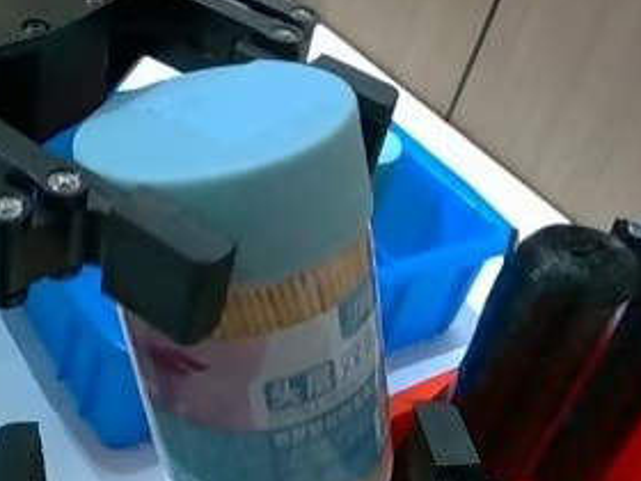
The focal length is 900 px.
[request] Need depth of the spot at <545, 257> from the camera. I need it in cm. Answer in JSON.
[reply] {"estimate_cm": 31}
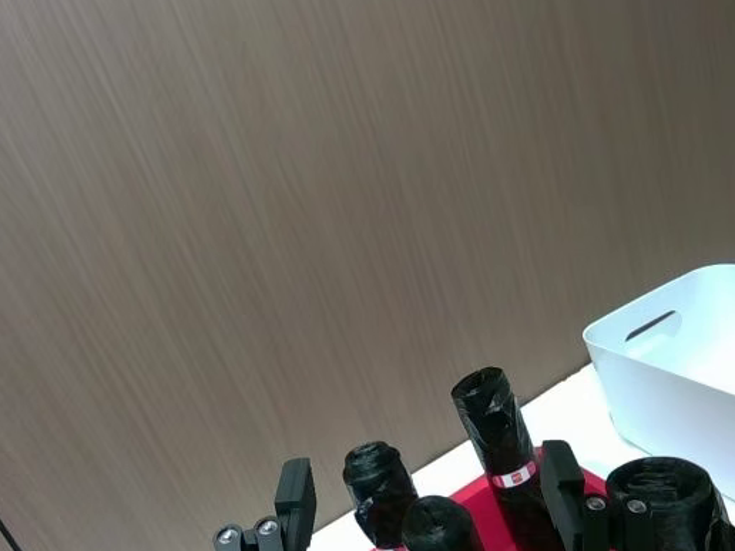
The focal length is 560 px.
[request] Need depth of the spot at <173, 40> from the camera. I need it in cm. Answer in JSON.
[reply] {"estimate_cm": 48}
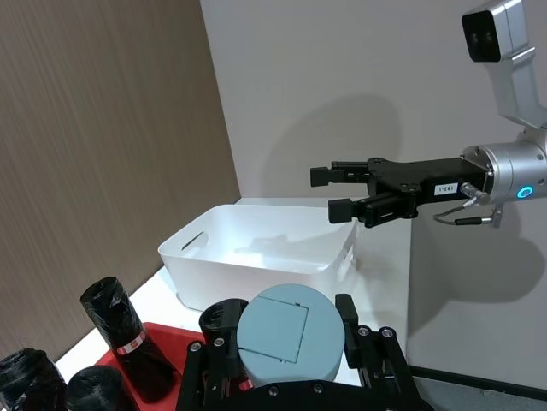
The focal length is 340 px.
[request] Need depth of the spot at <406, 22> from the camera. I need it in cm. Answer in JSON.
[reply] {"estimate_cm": 69}
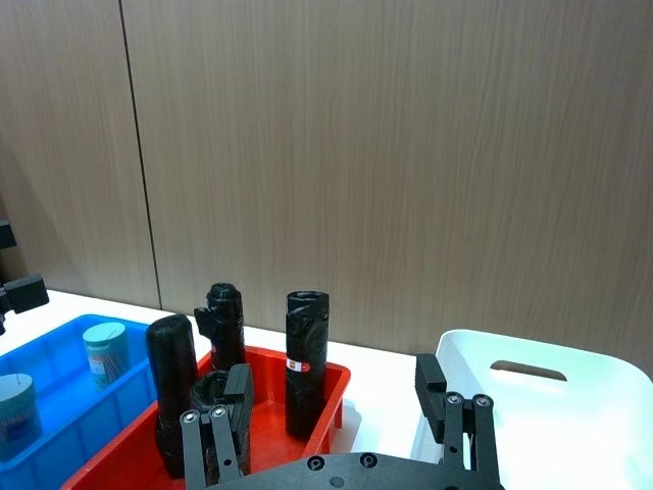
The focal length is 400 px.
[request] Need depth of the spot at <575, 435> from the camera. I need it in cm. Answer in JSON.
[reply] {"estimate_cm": 43}
